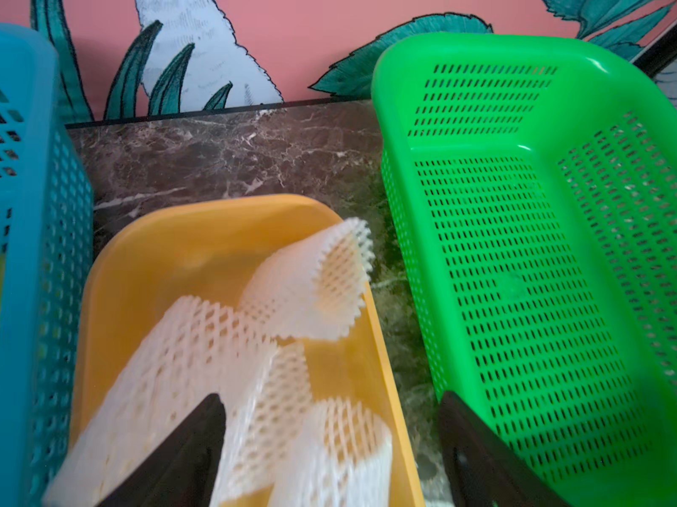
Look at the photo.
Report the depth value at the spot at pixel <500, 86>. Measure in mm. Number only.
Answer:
270
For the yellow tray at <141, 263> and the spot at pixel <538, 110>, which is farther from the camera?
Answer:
spot at pixel <538, 110>
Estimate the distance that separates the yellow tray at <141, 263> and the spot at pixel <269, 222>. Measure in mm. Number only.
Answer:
88
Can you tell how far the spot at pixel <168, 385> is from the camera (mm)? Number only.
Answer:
141
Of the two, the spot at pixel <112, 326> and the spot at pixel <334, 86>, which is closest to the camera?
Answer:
spot at pixel <112, 326>
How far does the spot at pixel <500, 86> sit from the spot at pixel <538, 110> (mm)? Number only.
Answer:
62
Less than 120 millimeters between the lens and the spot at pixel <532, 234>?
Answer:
no
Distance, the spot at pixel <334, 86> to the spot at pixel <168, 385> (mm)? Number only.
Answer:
333
